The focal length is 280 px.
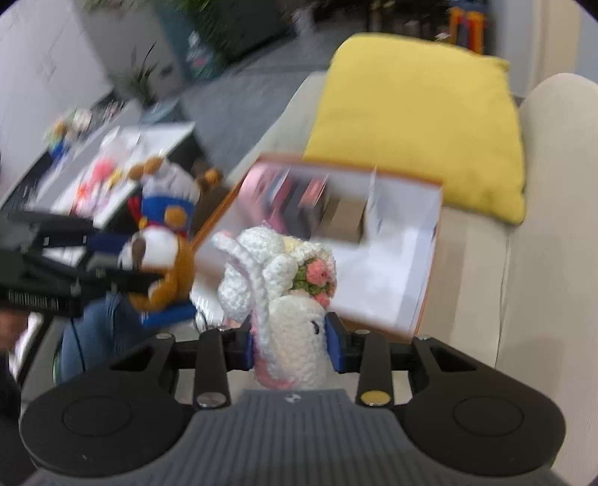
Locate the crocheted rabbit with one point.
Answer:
(295, 317)

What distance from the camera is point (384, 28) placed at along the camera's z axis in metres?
2.220

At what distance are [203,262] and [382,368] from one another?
323 millimetres

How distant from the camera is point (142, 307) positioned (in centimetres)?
24.3

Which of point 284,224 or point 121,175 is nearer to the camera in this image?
point 284,224

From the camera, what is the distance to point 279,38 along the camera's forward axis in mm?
2853

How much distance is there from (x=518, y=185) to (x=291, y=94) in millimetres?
1749

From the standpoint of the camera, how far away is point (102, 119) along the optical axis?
5.536 feet

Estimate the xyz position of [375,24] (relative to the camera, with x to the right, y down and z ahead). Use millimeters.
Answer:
(891, -2474, 2222)

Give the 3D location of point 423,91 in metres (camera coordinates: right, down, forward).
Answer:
(0.239, -0.293, 0.413)

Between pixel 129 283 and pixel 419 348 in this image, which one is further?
pixel 129 283

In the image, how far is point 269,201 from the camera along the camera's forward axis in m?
0.400

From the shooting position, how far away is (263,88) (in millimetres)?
1919

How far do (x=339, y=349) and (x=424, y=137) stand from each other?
446 millimetres

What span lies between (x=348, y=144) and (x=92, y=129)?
216.7 centimetres

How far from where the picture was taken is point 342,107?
482mm

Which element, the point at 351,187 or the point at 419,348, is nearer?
the point at 419,348

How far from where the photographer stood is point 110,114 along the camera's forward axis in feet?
5.569
